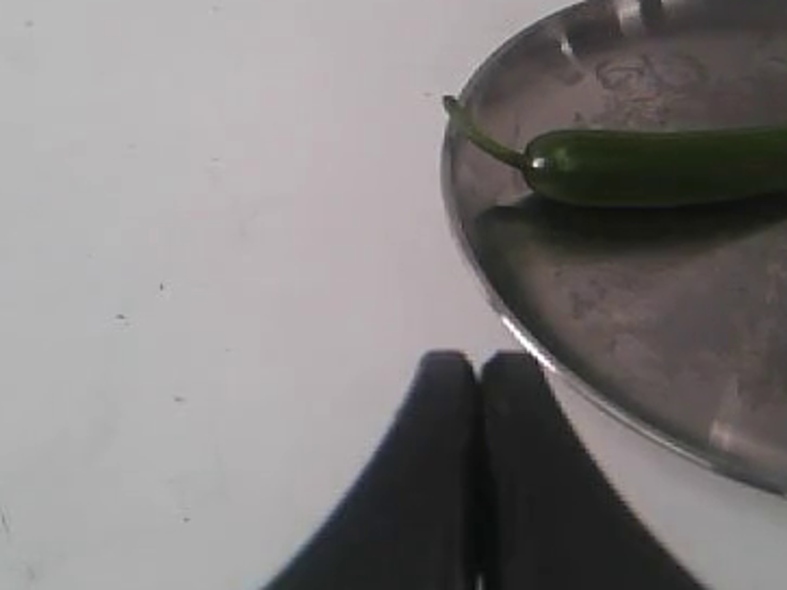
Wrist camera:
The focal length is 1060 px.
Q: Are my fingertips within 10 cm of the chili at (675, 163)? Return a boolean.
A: False
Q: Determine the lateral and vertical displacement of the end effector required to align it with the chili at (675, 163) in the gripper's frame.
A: 6.9 cm to the right / 5.9 cm down
